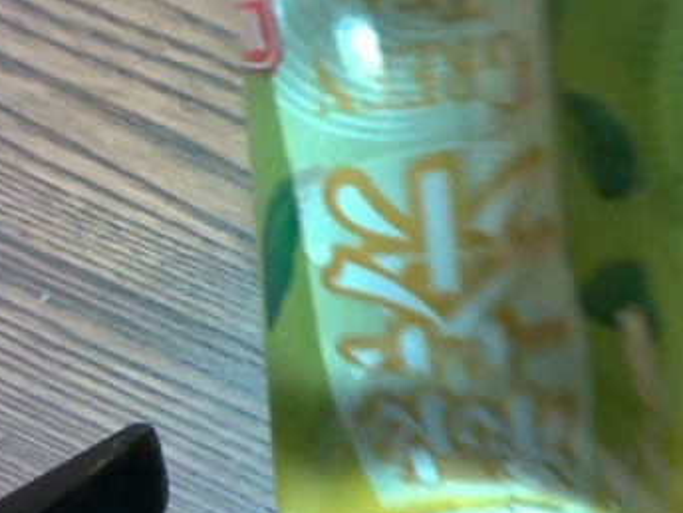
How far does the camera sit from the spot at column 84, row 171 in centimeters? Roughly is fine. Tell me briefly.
Close to 13 cm.
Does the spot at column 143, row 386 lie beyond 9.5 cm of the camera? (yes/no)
yes
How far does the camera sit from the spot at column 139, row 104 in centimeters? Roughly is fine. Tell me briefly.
The camera is 12 cm from the spot at column 139, row 104.
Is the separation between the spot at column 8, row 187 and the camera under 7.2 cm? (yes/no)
no
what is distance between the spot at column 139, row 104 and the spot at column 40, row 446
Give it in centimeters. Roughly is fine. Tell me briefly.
Just about 9 cm.
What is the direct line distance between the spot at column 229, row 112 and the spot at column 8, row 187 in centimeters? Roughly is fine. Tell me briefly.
I'd say 5 cm.
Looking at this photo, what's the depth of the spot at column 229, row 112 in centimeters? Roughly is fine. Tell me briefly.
I'd say 11 cm.
